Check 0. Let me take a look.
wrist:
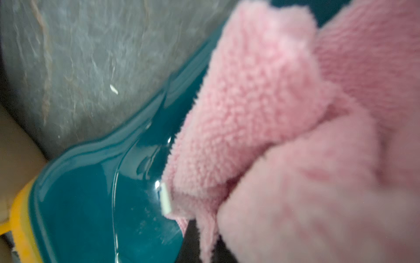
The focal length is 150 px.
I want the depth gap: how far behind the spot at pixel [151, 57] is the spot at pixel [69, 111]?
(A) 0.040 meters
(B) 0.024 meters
A
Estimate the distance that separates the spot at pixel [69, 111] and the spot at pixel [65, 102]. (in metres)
0.008 meters
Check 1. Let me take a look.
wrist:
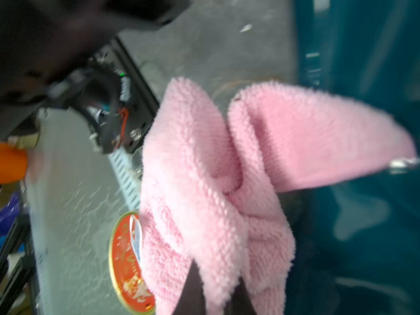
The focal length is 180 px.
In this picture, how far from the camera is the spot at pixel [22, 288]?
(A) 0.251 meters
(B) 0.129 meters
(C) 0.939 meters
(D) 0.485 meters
D
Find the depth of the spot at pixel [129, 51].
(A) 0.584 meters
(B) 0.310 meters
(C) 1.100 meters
B
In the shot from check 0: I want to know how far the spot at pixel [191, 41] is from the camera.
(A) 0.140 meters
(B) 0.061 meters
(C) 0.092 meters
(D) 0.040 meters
C
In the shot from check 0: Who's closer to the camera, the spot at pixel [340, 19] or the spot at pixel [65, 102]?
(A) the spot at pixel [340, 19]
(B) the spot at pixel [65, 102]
A
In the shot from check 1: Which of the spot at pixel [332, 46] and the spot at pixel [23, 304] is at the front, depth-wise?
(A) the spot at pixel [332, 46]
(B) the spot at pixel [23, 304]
A
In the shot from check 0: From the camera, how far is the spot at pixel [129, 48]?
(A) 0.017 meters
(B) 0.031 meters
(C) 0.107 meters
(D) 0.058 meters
C
